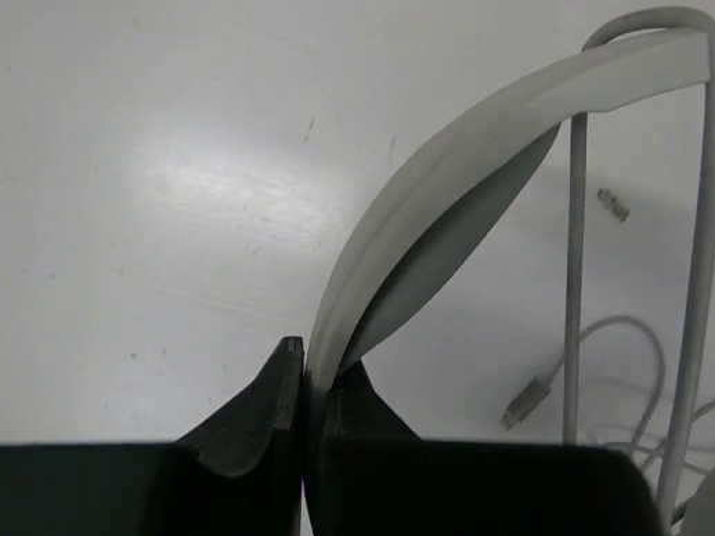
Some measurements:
The distance between the lens and the spot at pixel <278, 158> is 42.2 centimetres.
The distance between the lens and the spot at pixel <105, 424> is 44.0 centimetres.
The distance between the lens and the spot at pixel <6, 120> is 42.0 centimetres.
The distance between the lens and the spot at pixel <346, 405> is 9.4 centimetres.
The distance between the lens and the spot at pixel <310, 32> is 41.4 centimetres.
The distance between the lens and the spot at pixel <441, 426> is 43.8 centimetres.
